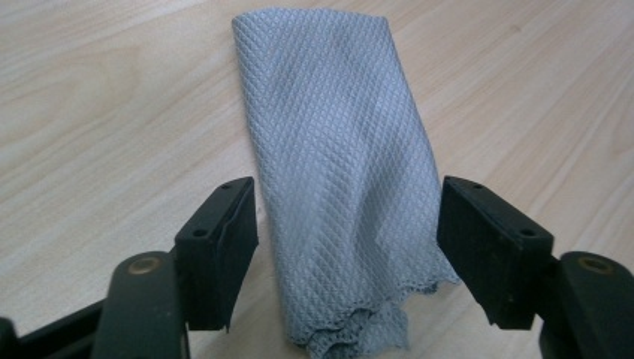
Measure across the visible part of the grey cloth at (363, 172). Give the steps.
True size ≈ 7.1 cm
Endpoints: (262, 192), (432, 160)
Size in pixels = √((432 - 262)² + (192 - 160)²) = 173 px
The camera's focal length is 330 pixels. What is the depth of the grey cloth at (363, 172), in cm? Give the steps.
Depth = focal length × true size / size in pixels = 330 × 7.1 / 173 = 13.5 cm
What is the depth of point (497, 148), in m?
0.155
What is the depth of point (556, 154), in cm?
15.9
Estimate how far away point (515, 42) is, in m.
0.181
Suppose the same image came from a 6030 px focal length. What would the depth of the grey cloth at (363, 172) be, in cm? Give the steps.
Depth = focal length × true size / size in pixels = 6030 × 7.1 / 173 = 247.5 cm
